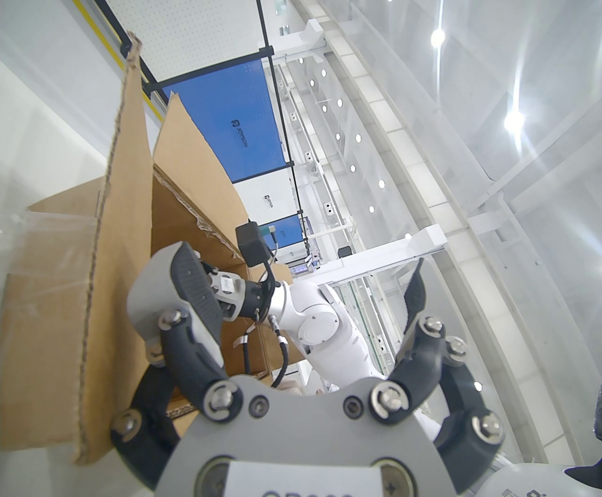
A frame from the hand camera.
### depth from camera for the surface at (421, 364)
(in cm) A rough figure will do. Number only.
7

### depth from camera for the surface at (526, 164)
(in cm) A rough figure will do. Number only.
352

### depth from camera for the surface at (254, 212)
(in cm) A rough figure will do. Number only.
391

